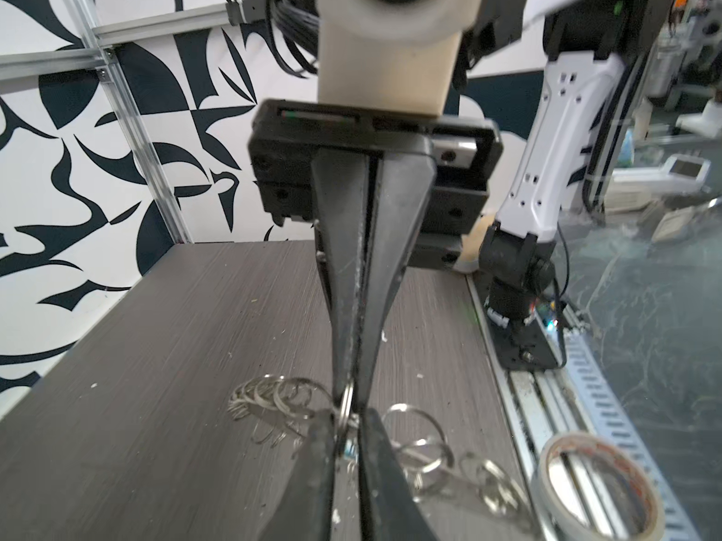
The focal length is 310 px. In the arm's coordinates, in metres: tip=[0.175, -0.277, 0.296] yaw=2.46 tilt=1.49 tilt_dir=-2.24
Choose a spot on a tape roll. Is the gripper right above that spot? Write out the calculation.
Tape roll: pixel (568, 443)
Where the gripper would land: (341, 430)
Gap right in the image: about 0.200 m
Gap up in the image: about 0.123 m (measured parallel to the ground, though from here the point appears below the landing spot)
Image right, in the arm's axes = (cos(yaw), sin(yaw)) = (cos(2.46), sin(2.46)) = (-0.777, 0.630)
Image up, in the arm's axes = (-sin(yaw), cos(yaw)) = (-0.630, -0.777)
Move = gap right * image right + gap up * image up = 0.200 * (-0.777, 0.630) + 0.123 * (-0.630, -0.777) = (-0.233, 0.030) m
Goal = tip + move = (0.175, -0.277) + (-0.233, 0.030) = (-0.058, -0.247) m
Distance to move = sqrt((-0.233)^2 + 0.030^2) = 0.235 m
Lined up (within 0.02 m)? 0.235 >= 0.02, so no
